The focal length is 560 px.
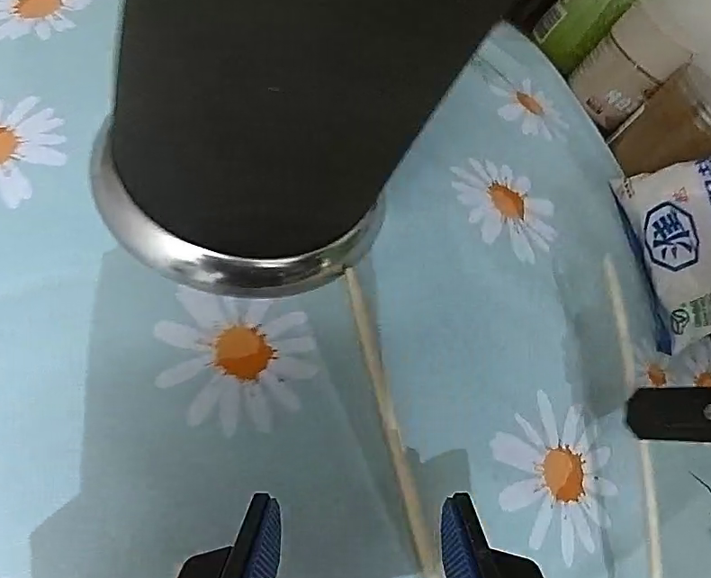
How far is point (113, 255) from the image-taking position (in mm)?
180

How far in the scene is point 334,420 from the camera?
0.179 metres

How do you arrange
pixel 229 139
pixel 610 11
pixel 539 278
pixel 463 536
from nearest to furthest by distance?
pixel 463 536 → pixel 229 139 → pixel 539 278 → pixel 610 11

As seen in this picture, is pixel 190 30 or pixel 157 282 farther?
pixel 157 282

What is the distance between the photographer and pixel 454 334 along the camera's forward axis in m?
0.215

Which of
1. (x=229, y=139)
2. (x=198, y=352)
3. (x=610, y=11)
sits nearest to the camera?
(x=229, y=139)

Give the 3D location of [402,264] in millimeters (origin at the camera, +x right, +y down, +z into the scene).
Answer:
(19, -10, 223)

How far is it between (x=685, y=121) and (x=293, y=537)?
30.5 centimetres

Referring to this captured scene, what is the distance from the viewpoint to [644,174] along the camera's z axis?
0.968 feet

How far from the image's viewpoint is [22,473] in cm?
13.5

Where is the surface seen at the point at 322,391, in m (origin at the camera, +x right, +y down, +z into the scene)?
(-0.011, 0.034, 0.183)

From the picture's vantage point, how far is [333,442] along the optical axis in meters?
0.176

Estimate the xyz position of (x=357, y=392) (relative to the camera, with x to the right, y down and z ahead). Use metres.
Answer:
(0.001, 0.035, 0.187)

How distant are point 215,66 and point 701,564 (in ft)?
0.934

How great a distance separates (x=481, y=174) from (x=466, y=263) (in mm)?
61

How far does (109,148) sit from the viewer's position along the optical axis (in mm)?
187

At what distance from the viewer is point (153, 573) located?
135mm

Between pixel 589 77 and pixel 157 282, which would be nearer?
pixel 157 282

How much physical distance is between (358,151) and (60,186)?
11.4cm

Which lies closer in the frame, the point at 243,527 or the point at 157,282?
the point at 243,527

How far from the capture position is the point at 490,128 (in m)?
0.295

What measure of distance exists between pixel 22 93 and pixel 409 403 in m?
0.207

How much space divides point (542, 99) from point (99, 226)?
28.0cm
